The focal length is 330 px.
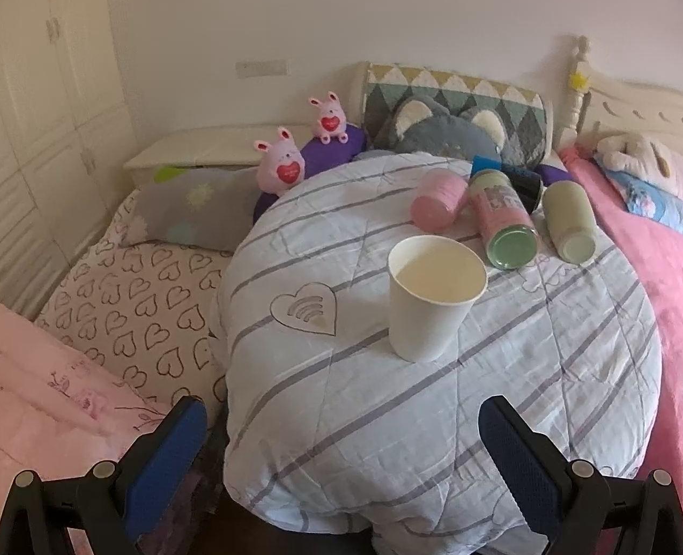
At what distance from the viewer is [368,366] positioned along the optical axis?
0.872ft

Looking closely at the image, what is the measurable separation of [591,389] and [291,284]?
31.8 centimetres

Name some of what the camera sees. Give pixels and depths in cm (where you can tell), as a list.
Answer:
- quilt (455, 407): 23.6 cm
- cup (429, 300)

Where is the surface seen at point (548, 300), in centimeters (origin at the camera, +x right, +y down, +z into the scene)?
(23.0, 2.1, 31.7)

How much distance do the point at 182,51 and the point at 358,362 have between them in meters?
1.735

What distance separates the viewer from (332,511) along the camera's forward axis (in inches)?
10.18

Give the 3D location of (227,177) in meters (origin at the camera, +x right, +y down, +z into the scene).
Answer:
(-0.399, -0.357, 1.085)

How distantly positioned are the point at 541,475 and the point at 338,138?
1035mm

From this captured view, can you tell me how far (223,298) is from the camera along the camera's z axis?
0.359m

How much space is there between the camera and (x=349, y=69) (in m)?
1.172

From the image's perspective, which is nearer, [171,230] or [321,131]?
[321,131]

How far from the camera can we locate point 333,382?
256 millimetres

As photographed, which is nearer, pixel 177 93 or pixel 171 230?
pixel 171 230

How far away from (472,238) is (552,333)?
15.9 centimetres

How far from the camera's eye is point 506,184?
37.8 cm

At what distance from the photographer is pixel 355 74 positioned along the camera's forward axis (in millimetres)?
1089

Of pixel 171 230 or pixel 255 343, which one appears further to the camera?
pixel 171 230

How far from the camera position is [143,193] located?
113.7 cm
